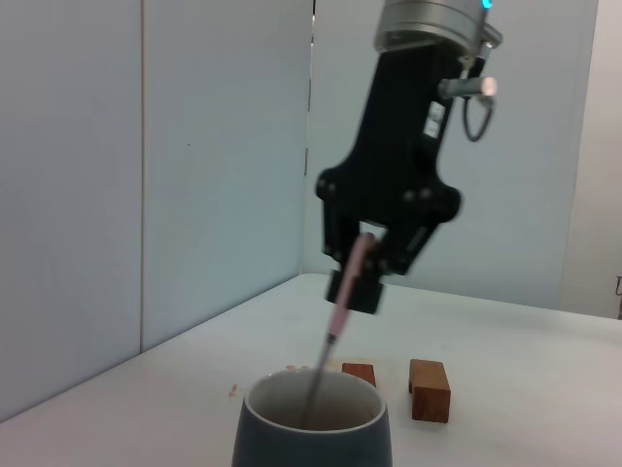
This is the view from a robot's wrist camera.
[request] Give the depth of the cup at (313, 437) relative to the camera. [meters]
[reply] ~0.291 meters
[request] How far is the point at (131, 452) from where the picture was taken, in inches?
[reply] ~17.0 inches
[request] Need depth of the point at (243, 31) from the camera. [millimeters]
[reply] ~742 millimeters
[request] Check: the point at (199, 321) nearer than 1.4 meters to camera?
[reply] yes
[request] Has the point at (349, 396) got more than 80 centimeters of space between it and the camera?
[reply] no
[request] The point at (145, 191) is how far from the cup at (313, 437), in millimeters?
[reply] ~378 millimeters
